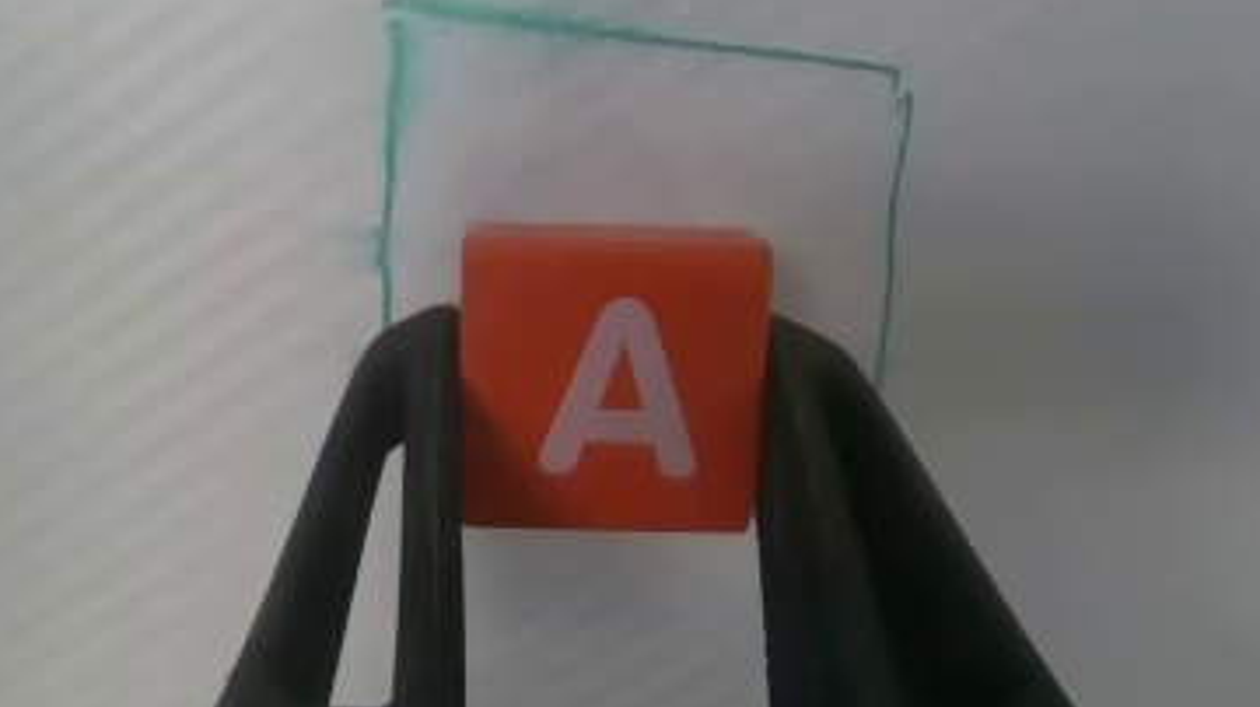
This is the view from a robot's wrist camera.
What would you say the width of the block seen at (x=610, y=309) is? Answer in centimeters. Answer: About 2.9cm, judging by the image.
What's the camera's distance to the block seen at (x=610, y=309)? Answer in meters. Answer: 0.110m or so.
